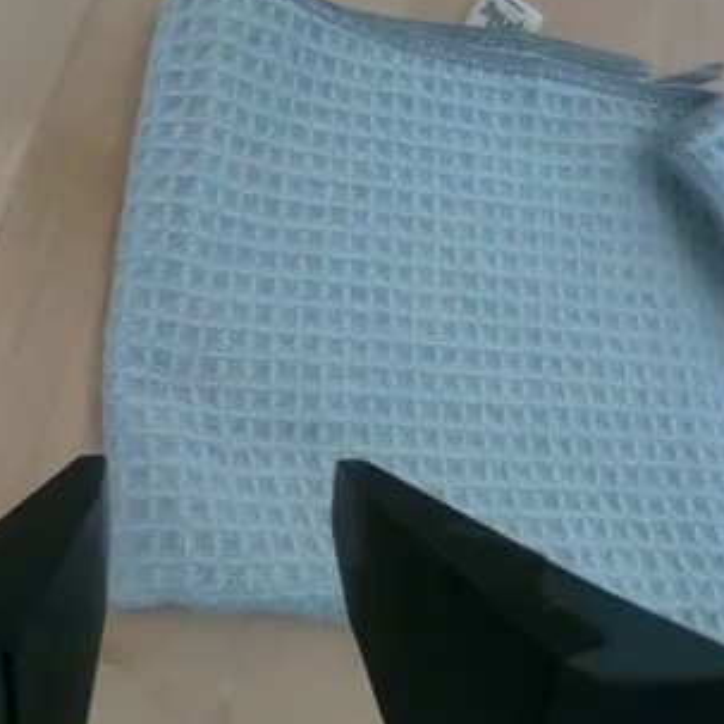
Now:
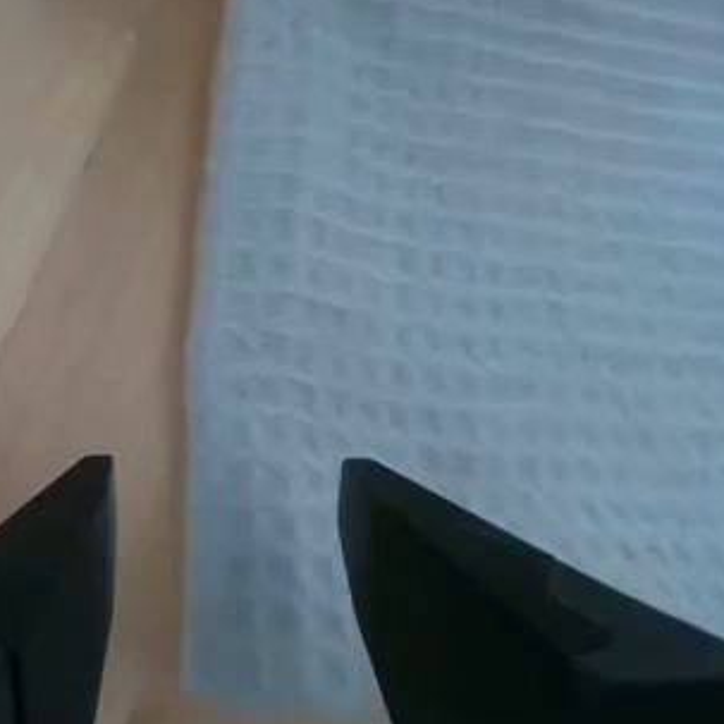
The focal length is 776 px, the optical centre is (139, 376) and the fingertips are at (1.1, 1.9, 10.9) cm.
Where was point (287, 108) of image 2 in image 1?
[183, 165]
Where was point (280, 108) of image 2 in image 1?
[178, 165]
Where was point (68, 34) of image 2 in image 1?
out of view
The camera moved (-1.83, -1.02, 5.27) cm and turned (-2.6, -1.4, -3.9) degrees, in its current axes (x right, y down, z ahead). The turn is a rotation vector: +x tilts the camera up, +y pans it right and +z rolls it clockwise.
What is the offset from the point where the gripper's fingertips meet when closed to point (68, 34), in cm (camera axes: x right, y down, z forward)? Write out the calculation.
Match in image 1: out of view, so can't triangulate
Estimated depth ≈ 16.1 cm
Right of the camera = (x − centre x) × depth ÷ focal length = (68 − 139) × 16.1 ÷ 776 = -1.5 cm
Down from the camera = (y − centre y) × depth ÷ focal length = (34 − 376) × 16.1 ÷ 776 = -7.1 cm
From the fingertips = (right, down, depth) − fingertips = (-1.5, -7.1, 16.1) − (1.1, 1.9, 10.9) = (-2.6, -9.0, 5.2) cm
Would closing now pinch that exact spot? no
